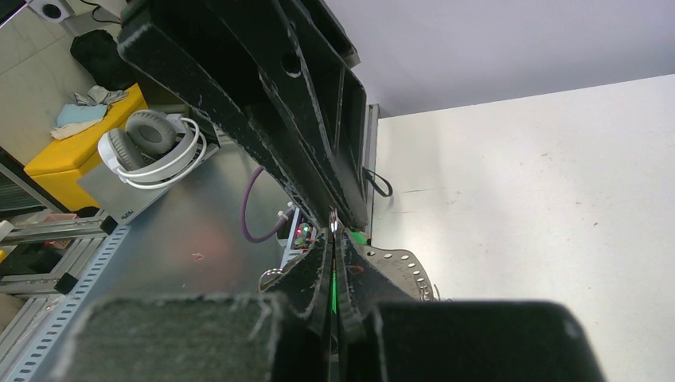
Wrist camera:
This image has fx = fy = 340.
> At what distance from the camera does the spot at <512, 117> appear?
0.581 metres
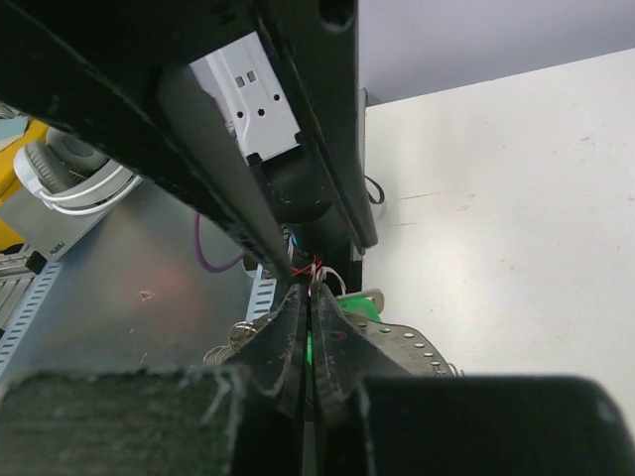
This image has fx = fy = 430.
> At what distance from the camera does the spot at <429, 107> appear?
0.608 metres
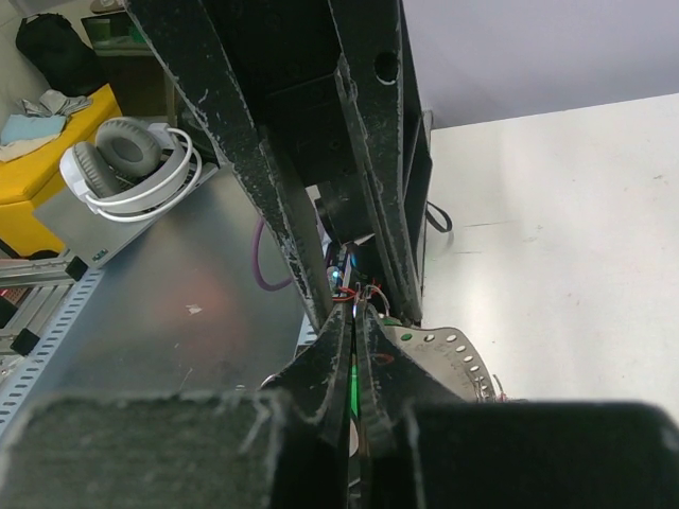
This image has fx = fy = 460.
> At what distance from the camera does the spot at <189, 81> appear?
0.133 metres
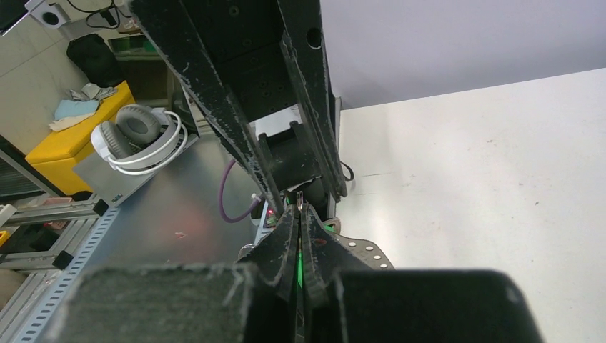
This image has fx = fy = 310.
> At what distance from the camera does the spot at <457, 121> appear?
0.558 metres
